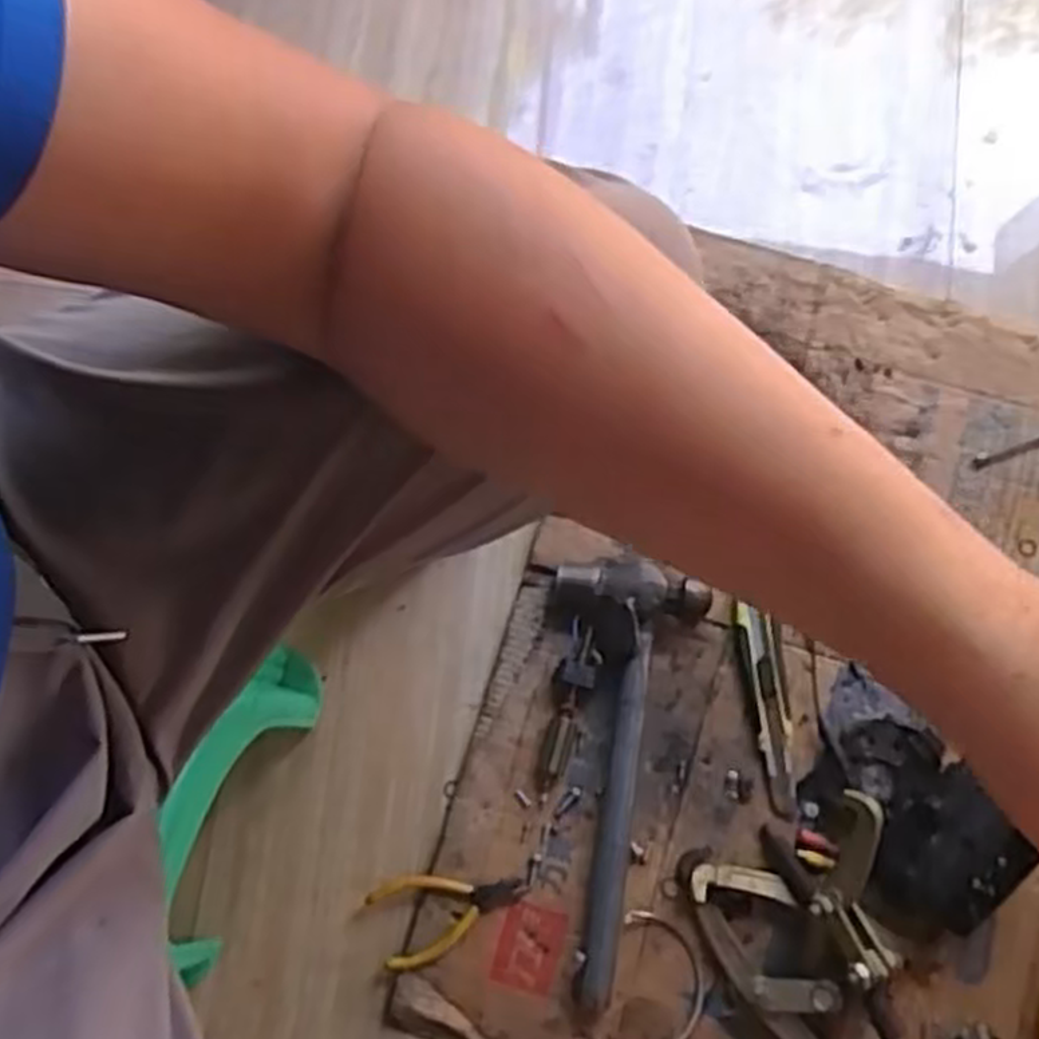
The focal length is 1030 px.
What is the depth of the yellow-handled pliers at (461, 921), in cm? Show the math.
Edge pixels: (385, 971), (529, 879)
Real size across the view ≈ 13.0 cm
Size in pixels = √((529 - 385)² + (971 - 879)²) = 171 px
Depth = focal length · real size / size in pixels = 1030 · 13.0 / 171 = 78.3 cm
